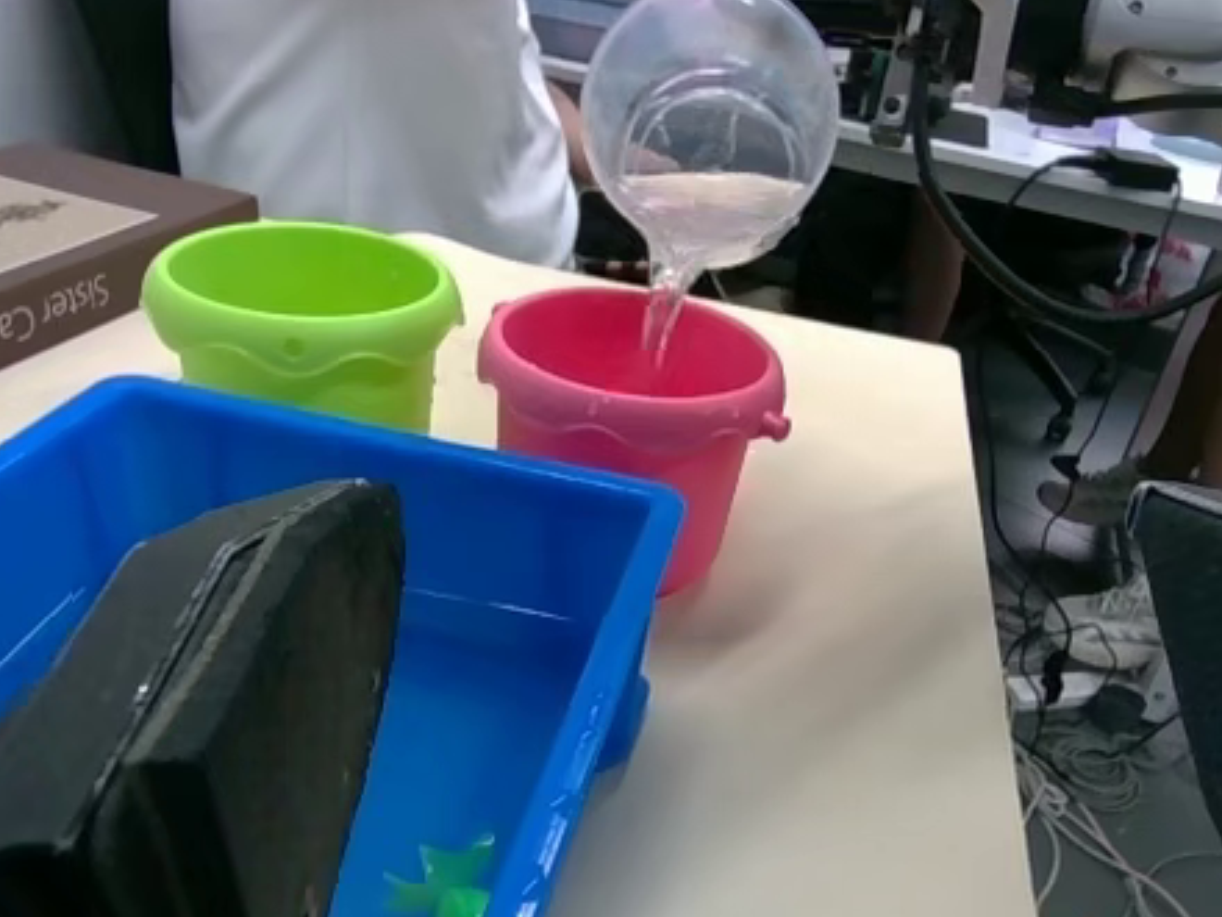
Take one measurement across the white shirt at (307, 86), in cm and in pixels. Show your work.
Real size ≈ 30.7 cm
Edges: (176, 86), (545, 86)
Apparent size = 545 - 176 = 369 px
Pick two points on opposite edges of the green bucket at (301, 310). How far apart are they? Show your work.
Real size ≈ 10.2 cm
Edges: (148, 277), (439, 341)
Apparent size = √((439 - 148)² + (341 - 277)²) = 298 px
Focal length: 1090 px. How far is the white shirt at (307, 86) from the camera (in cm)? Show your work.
Distance from the camera = focal length × real size / apparent size = 1090 × 30.7 / 369 = 90.7 cm
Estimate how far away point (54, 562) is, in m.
0.325
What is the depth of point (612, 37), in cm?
36.5
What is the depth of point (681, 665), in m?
0.386
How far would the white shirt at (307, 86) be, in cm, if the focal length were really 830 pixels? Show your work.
Distance from the camera = focal length × real size / apparent size = 830 × 30.7 / 369 = 69.1 cm
